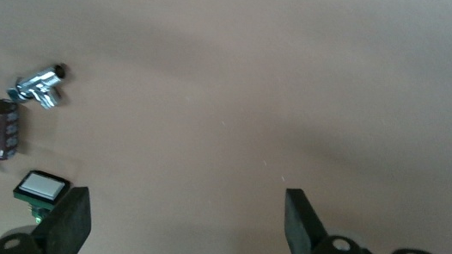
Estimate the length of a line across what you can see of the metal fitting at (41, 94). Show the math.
True span ≈ 3.7 cm
Edges: (34, 74), (46, 109)
Span in pixels = sqrt((46 - 34)^2 + (109 - 74)^2) = 37 px
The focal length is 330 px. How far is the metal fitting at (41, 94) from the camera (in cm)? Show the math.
Depth = focal length * true span / span in pixels = 330 * 3.7 / 37 = 33.0 cm
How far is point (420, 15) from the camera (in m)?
0.262
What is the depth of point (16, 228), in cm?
42.2
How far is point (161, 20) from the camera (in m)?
0.297
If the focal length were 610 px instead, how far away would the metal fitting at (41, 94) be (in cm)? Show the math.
Depth = focal length * true span / span in pixels = 610 * 3.7 / 37 = 61.0 cm
